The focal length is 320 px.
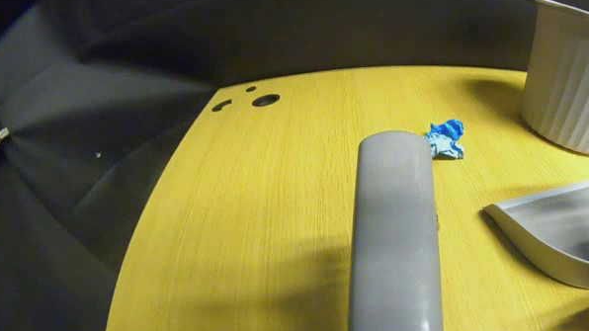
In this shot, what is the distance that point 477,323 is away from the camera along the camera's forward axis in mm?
185

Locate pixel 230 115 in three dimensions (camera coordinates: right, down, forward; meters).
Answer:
(-0.127, -0.113, 0.604)

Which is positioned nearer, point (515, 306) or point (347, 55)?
point (515, 306)

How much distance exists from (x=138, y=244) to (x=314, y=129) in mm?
308

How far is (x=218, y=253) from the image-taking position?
1.047 ft

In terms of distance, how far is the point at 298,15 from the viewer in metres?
0.55

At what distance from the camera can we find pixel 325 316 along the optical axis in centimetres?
22.9

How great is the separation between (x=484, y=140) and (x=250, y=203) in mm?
329

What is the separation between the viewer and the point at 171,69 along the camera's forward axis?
641 millimetres

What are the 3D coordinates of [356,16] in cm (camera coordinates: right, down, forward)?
(8.6, -33.2, 54.5)

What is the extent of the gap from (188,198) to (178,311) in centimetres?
18.1

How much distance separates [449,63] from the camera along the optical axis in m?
0.60

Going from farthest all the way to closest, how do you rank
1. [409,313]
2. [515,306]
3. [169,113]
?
1. [169,113]
2. [515,306]
3. [409,313]

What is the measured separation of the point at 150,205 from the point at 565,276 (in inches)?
20.06

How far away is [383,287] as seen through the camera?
9.5 cm

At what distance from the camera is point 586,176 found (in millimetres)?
289

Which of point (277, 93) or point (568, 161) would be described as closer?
point (568, 161)
